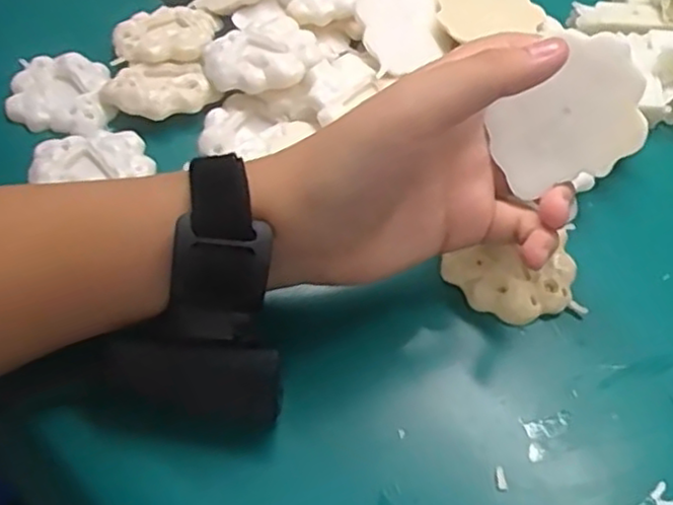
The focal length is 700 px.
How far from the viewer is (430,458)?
288 millimetres

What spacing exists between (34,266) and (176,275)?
5.7 centimetres

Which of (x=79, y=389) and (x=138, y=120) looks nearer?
(x=79, y=389)

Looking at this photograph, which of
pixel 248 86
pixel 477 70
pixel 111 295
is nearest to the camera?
pixel 477 70

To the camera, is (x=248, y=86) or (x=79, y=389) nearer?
(x=79, y=389)

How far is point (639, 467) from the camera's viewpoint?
0.29 metres

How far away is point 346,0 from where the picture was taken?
41.1 cm

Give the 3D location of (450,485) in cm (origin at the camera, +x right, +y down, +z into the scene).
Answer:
(4.6, 9.4, 28.3)

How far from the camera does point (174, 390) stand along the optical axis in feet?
0.92

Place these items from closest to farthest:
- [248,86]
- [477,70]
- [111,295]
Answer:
[477,70] < [111,295] < [248,86]

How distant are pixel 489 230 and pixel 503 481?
10.4cm

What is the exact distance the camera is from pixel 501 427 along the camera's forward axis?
297 mm

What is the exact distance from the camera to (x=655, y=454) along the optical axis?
29.2cm

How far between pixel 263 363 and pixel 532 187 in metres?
0.13

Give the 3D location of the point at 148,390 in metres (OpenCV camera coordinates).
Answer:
(-0.075, 0.055, 0.280)

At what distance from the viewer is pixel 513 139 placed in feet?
0.96

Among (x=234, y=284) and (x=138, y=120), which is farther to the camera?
(x=138, y=120)

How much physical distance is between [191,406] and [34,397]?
0.07 m

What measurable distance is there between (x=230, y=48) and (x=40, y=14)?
0.23 meters

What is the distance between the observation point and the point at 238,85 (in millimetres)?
379

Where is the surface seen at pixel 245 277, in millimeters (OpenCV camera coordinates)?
(-34, 9, 263)

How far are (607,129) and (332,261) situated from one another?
0.12 metres

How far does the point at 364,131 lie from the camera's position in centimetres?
24.8
